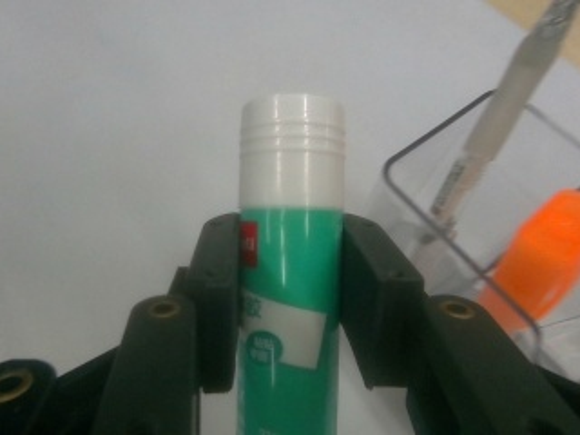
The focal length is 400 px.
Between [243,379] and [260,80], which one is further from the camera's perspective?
[260,80]

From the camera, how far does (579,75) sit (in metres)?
0.30

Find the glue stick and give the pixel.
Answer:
(290, 254)

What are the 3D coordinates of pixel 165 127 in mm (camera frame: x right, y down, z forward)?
(-83, -60, 256)

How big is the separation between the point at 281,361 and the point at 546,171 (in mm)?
178

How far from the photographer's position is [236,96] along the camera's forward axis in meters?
0.27

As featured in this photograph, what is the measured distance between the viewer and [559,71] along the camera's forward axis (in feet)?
0.98

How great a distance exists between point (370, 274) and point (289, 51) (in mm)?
258

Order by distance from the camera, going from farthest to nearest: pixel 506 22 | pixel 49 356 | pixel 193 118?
1. pixel 506 22
2. pixel 193 118
3. pixel 49 356

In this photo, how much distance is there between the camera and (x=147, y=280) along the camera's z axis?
210 mm

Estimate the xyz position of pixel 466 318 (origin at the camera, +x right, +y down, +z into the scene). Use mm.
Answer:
(29, 16, 67)

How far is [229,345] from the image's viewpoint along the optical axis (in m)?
0.07

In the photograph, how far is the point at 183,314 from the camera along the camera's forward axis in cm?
6.4

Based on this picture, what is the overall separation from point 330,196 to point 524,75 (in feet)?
0.32

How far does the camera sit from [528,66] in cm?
13.3

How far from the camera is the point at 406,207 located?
0.416ft

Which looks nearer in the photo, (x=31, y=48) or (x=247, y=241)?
(x=247, y=241)

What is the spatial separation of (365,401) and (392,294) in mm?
146
